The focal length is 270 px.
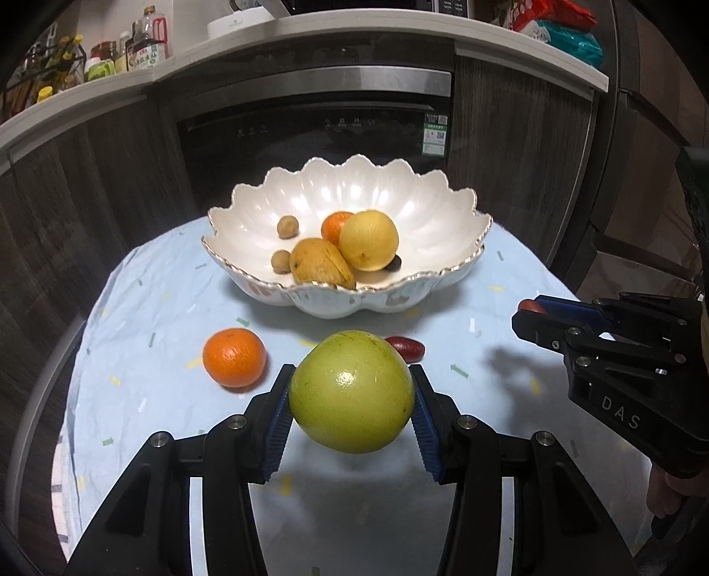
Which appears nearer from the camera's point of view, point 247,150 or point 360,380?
point 360,380

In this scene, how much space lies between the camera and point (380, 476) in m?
0.140

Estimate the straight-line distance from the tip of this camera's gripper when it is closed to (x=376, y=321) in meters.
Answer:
0.102

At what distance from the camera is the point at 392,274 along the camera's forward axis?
0.859 ft

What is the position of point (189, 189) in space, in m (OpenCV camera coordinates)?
(-0.404, -0.281, 0.555)

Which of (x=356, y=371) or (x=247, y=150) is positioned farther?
(x=247, y=150)

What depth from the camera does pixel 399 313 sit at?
23.3cm

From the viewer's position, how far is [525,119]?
0.354 m

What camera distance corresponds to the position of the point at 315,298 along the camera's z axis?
0.558ft

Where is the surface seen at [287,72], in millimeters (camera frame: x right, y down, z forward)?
(-117, -425, 361)

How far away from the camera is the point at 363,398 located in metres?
0.083

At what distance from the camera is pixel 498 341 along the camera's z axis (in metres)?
0.205

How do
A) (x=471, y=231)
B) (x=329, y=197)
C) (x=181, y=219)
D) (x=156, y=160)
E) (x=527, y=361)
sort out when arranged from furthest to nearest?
(x=181, y=219), (x=156, y=160), (x=329, y=197), (x=471, y=231), (x=527, y=361)

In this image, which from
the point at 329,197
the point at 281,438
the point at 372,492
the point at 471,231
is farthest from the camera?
the point at 329,197

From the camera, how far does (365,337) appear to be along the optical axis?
0.324 ft

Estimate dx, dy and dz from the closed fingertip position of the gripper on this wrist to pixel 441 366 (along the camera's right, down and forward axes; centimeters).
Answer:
(6.8, 1.4, 6.4)

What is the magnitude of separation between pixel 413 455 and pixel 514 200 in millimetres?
553

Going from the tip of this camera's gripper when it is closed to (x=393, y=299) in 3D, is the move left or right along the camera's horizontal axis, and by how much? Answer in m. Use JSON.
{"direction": "right", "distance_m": 0.028}

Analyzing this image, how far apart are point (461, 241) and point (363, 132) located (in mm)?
334

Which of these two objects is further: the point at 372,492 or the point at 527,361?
the point at 527,361

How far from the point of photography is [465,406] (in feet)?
0.556

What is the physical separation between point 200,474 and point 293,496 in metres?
0.096

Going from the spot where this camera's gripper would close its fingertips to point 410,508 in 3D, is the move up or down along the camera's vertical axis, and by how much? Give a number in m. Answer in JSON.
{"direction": "down", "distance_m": 0.086}

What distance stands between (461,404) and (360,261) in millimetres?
139

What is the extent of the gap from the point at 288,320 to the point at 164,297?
15.7cm

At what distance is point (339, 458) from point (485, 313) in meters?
0.174

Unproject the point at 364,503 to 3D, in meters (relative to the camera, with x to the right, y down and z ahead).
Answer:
(0.008, 0.118, 0.128)
